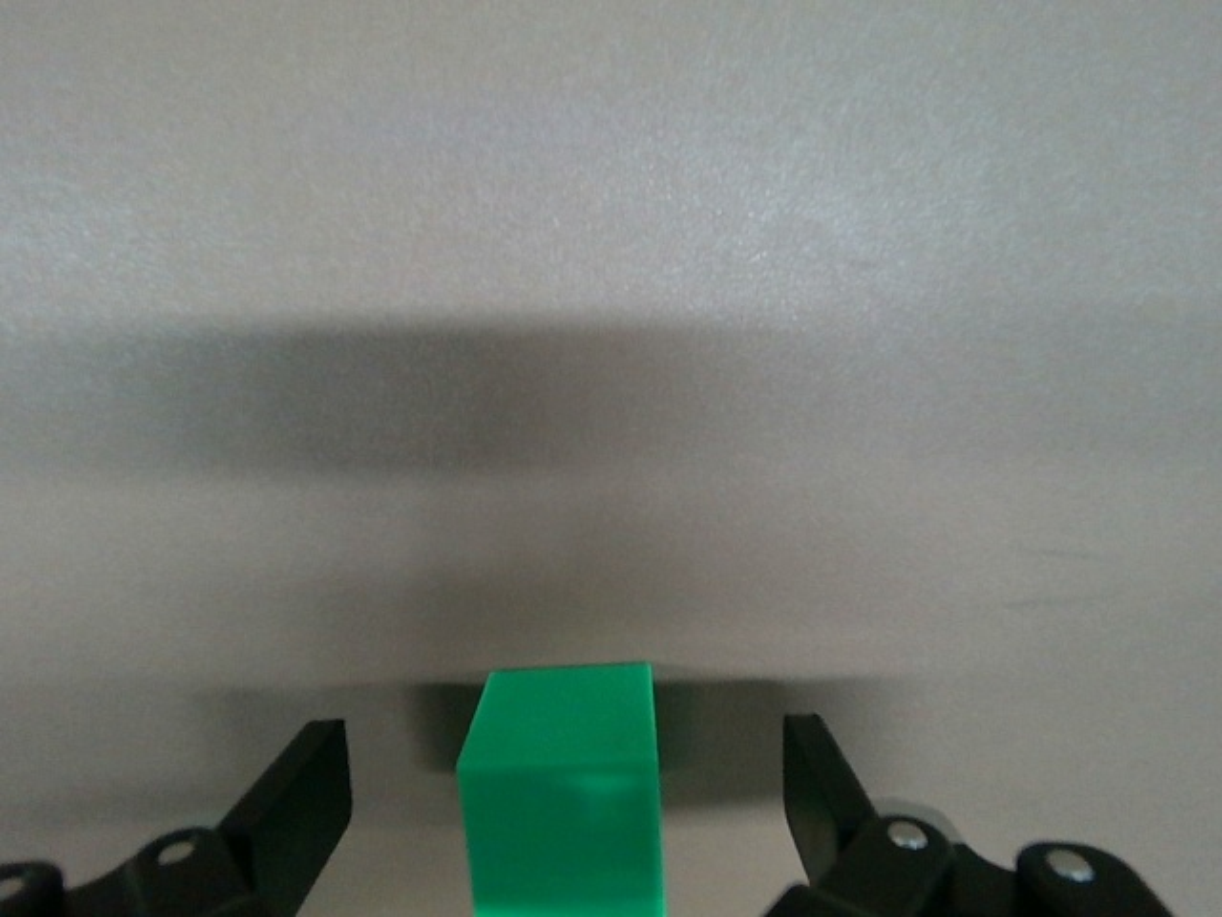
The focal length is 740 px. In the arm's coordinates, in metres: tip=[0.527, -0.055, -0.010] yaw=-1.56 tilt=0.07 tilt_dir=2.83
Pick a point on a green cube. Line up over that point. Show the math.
Green cube: at (566, 812)
Spot straight below the gripper: (566, 730)
Gap right in the picture ≈ 0.002 m
Gap up in the picture ≈ 0.004 m
Picture right, in the arm's axes = (cos(yaw), sin(yaw)) = (cos(-1.56), sin(-1.56)) = (0.011, -1.000)
Picture up, in the arm's axes = (-sin(yaw), cos(yaw)) = (1.000, 0.011)
Move = gap right × picture right + gap up × picture up = 0.002 × (0.011, -1.000) + 0.004 × (1.000, 0.011) = (0.004, -0.002) m
Target = tip + move = (0.527, -0.055) + (0.004, -0.002) = (0.531, -0.057) m
Distance to move = √(0.004² + (-0.002)²) = 0.004 m
Lined up before the move (within 0.02 m)? 0.004 < 0.02, so yes
